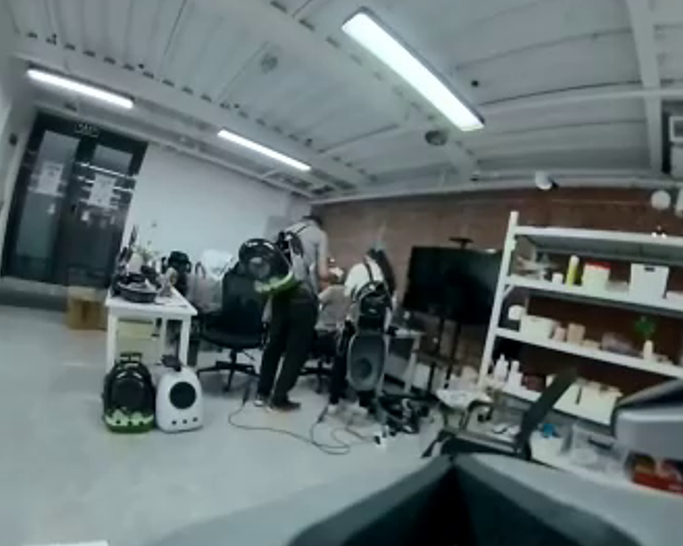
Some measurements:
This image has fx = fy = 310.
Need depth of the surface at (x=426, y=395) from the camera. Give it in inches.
120.4 in.
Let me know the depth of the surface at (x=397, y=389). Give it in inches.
135.6 in.
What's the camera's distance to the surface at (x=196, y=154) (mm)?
4696 mm.
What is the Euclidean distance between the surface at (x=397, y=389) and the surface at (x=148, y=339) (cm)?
296.4 cm.
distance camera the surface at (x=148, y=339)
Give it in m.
3.586 m.
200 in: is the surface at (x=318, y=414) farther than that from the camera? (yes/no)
No.
